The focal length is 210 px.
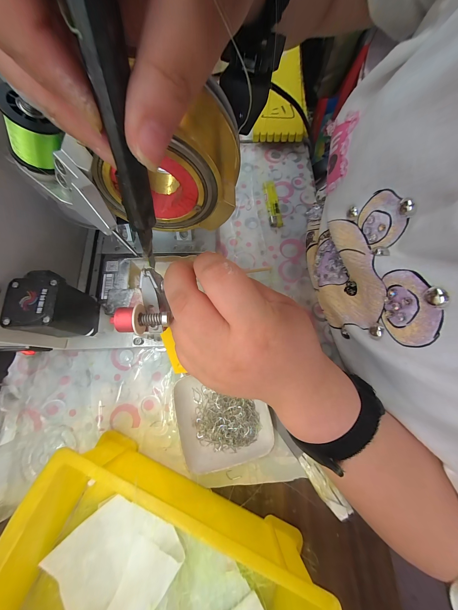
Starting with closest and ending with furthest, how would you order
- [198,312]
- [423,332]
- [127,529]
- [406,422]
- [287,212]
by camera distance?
[198,312] < [423,332] < [406,422] < [127,529] < [287,212]

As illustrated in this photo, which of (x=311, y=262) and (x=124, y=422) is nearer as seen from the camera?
(x=124, y=422)

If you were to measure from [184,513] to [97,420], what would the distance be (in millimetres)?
145

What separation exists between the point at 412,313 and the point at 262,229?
0.713 feet

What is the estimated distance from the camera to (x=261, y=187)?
0.339m

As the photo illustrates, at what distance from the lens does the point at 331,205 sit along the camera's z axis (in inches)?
9.08

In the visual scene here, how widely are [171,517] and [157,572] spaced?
0.080 m

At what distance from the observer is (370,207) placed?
19.1cm

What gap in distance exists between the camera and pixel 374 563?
0.213 m

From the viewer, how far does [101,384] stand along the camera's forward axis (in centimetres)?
25.4

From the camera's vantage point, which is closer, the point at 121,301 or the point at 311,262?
the point at 121,301

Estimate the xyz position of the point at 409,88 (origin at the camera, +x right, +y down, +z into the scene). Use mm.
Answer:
(123, -147, 143)

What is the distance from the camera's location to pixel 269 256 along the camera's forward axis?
30.4 cm

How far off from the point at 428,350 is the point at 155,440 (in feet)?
0.883

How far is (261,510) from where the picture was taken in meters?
0.221

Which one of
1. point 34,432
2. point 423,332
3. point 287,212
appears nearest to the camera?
point 423,332

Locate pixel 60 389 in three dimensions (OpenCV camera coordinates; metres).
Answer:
(-0.199, 0.100, 0.249)

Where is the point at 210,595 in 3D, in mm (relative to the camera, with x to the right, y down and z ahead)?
(-16, 260, 189)

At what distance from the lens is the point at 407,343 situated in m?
0.159

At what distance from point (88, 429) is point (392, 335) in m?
0.322

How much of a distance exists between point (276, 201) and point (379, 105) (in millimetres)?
165

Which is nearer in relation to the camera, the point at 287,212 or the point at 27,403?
the point at 27,403

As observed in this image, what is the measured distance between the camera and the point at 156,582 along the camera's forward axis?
18.2cm
